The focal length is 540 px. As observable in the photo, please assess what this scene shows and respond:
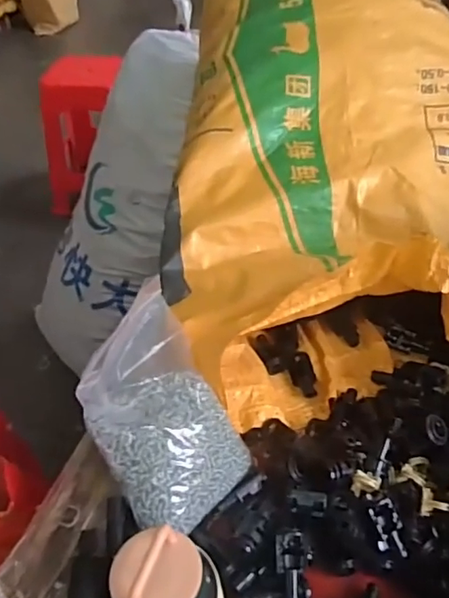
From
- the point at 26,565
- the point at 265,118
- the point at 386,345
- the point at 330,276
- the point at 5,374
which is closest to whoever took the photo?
the point at 26,565

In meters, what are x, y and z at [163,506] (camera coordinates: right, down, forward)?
(-0.050, 0.171, 0.434)

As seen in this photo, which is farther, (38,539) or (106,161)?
(106,161)

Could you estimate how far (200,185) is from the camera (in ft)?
2.209

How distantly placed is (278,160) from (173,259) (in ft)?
0.593

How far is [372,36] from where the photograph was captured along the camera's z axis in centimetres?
72.1

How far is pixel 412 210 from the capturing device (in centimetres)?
61.4

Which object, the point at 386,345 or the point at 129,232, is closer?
the point at 386,345

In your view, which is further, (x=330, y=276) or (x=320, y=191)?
(x=320, y=191)

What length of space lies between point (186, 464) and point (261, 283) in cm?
22.0

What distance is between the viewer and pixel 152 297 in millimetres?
527

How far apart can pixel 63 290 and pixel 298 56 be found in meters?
0.810

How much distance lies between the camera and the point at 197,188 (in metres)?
0.672

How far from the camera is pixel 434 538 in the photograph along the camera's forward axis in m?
0.425

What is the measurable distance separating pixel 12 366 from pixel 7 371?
0.93 inches

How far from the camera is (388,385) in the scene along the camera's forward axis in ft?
1.841

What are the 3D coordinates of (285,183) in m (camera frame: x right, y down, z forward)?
(0.073, -0.136, 0.643)

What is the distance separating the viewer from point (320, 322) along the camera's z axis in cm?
66.2

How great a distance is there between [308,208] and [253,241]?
0.249 feet

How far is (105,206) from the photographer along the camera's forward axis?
1.165 m

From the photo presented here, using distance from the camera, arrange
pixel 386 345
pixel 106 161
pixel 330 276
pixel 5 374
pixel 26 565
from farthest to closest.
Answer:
1. pixel 5 374
2. pixel 106 161
3. pixel 386 345
4. pixel 330 276
5. pixel 26 565

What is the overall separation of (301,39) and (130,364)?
1.647ft

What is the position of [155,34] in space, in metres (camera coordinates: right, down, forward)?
(-0.139, -0.535, 1.120)
